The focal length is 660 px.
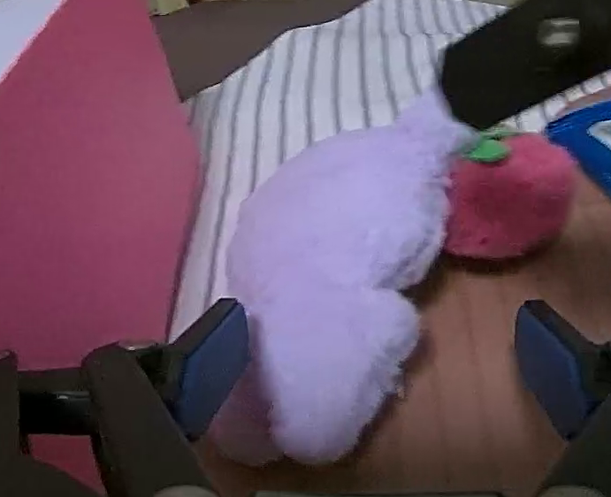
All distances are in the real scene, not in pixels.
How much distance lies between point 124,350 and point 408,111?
0.12m

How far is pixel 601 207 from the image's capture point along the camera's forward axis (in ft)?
0.72

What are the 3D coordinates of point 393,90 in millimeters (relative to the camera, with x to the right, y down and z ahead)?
(40, -73, 297)

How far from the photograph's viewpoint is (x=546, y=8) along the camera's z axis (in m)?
0.10

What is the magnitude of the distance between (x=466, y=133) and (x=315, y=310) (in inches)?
2.67

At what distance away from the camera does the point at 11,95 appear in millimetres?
140

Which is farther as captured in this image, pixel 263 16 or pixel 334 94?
pixel 263 16

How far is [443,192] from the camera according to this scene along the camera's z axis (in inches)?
7.22

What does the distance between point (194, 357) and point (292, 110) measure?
198 mm

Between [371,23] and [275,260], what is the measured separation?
253 millimetres

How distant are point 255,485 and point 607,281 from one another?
0.409 feet

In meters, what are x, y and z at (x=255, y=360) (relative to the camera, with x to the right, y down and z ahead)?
(-0.013, 0.029, 0.171)

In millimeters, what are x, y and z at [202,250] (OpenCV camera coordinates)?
(-40, 1, 253)

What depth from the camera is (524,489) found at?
15.5 centimetres

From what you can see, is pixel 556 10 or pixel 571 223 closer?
pixel 556 10

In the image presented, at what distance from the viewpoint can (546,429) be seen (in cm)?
16.6

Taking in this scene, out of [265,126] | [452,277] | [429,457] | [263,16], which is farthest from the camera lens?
[263,16]

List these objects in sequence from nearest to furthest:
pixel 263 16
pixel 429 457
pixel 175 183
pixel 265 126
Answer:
pixel 429 457 → pixel 175 183 → pixel 265 126 → pixel 263 16

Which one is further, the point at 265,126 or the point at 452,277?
the point at 265,126

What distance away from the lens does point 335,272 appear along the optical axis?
0.17m

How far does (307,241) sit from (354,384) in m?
0.04

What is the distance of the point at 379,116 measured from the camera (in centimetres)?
27.8

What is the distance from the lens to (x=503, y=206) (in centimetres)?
18.8
